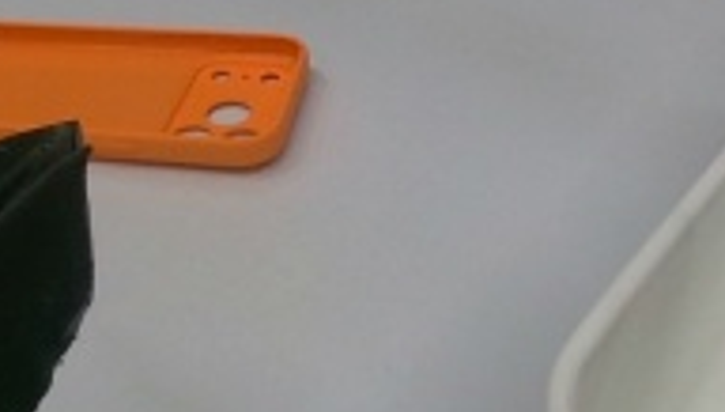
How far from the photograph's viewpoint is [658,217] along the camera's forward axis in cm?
26.4

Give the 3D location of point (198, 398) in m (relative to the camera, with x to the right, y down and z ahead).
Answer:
(-0.041, 0.048, 0.212)

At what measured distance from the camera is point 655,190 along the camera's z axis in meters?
0.28

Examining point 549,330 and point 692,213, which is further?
point 549,330

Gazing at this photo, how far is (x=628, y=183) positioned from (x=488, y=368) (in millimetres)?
94

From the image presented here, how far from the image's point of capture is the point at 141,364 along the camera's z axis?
8.64 inches

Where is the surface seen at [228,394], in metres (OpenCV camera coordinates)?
(-0.034, 0.047, 0.213)

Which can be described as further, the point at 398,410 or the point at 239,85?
the point at 239,85

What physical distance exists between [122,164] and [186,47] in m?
0.07

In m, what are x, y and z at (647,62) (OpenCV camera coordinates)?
(0.118, -0.060, 0.337)

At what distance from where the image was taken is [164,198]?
0.27m

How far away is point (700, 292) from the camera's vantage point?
0.16m

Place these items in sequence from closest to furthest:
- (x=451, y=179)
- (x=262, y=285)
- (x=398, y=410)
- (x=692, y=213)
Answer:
1. (x=692, y=213)
2. (x=398, y=410)
3. (x=262, y=285)
4. (x=451, y=179)

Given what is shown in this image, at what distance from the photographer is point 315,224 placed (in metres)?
0.26

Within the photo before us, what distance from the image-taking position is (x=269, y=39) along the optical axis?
1.068ft

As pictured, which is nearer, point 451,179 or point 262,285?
point 262,285

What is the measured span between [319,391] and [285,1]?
0.22 metres

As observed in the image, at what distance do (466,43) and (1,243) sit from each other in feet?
0.97

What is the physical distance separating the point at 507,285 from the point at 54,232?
0.581 ft

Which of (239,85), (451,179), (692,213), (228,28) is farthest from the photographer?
(228,28)

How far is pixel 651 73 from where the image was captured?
1.081ft

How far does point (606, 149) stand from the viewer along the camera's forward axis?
0.29 m

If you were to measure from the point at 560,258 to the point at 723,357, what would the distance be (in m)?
0.05
